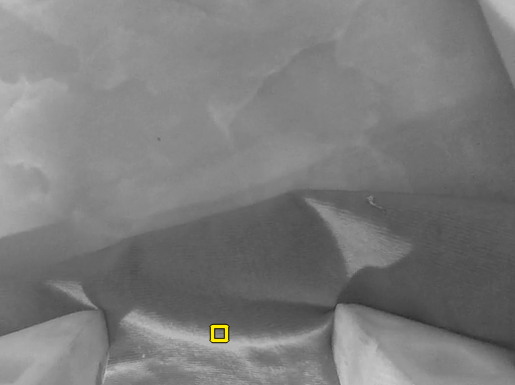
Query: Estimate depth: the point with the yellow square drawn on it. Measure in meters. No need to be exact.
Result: 0.09
